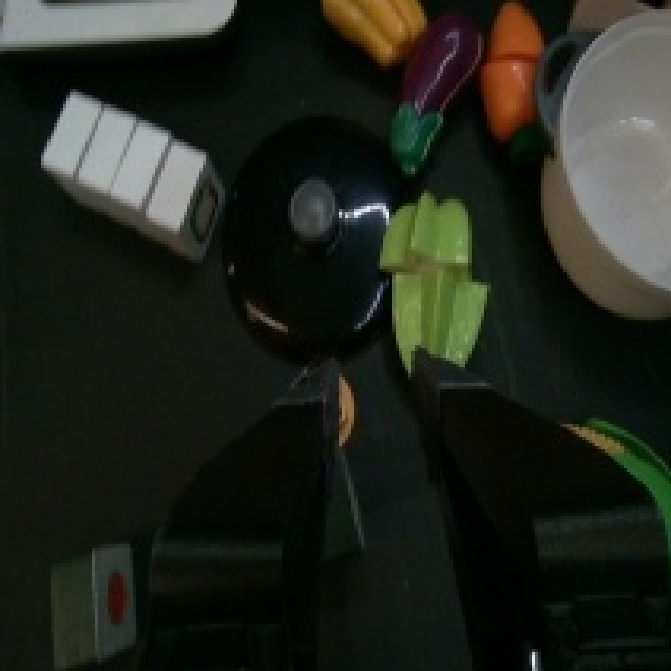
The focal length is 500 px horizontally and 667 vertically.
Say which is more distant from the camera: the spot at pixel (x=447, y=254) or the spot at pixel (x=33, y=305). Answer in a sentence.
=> Between the spot at pixel (x=447, y=254) and the spot at pixel (x=33, y=305), the greater distance from the camera belongs to the spot at pixel (x=33, y=305).
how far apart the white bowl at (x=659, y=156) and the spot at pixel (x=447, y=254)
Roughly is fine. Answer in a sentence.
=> The straight-line distance between the white bowl at (x=659, y=156) and the spot at pixel (x=447, y=254) is 14 cm.
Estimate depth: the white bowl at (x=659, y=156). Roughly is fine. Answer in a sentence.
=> The distance from the camera to the white bowl at (x=659, y=156) is 28 cm.
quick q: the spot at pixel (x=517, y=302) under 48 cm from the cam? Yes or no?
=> Yes.
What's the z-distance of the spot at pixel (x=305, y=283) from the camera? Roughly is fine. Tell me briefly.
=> The depth of the spot at pixel (x=305, y=283) is 28 cm.
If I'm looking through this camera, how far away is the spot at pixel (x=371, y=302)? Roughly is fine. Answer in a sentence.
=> The z-distance from the camera to the spot at pixel (x=371, y=302) is 27 cm.
